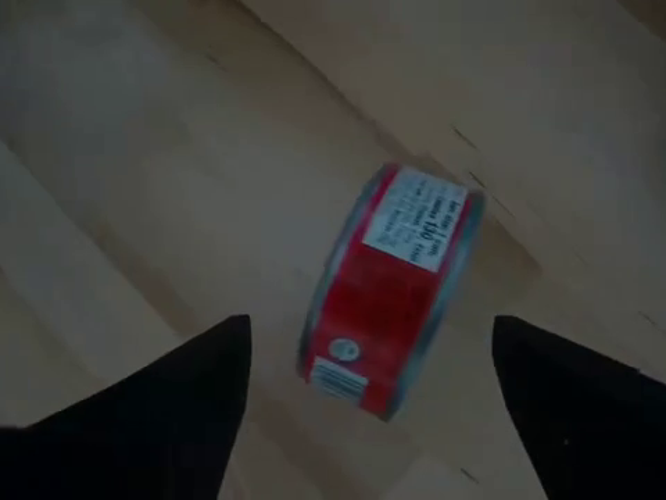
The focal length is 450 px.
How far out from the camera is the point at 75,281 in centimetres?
22.5

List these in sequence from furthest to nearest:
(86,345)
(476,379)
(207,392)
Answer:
(86,345), (476,379), (207,392)

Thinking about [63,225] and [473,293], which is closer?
[473,293]

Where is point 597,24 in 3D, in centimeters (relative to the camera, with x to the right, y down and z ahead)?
(11.9, -10.2, 20.1)

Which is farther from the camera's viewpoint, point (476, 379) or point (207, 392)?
point (476, 379)

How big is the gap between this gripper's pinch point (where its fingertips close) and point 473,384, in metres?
0.11

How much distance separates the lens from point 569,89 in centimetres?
20.0

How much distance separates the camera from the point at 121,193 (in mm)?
226

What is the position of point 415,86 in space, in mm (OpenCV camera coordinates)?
(39, -76, 210)

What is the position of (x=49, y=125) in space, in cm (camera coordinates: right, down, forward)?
(-15.0, -6.6, 23.5)

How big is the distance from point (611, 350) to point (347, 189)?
133 millimetres

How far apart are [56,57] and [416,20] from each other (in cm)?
19.0

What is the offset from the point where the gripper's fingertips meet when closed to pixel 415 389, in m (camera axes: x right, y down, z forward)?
(0.026, 0.042, 0.088)

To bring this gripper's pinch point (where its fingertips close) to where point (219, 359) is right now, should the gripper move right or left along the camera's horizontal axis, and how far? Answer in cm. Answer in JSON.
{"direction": "left", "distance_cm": 3.0}

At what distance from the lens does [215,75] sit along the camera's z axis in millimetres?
225

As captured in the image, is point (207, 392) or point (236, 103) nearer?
point (207, 392)

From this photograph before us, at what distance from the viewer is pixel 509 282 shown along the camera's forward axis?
0.644ft

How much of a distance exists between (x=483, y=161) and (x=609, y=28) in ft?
0.27

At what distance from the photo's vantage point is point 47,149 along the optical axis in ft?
0.77

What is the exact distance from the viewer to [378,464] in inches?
7.73

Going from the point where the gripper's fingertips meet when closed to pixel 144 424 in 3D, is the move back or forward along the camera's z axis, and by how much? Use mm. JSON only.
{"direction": "back", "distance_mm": 53}

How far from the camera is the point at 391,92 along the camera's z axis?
211mm

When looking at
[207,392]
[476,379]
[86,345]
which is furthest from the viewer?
[86,345]

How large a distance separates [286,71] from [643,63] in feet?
0.53

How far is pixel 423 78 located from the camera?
21.0 cm

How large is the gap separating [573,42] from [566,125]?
39 mm

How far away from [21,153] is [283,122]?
0.471 feet
